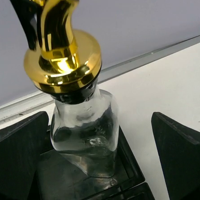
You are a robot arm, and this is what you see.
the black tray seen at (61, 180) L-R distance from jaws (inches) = left 2.6
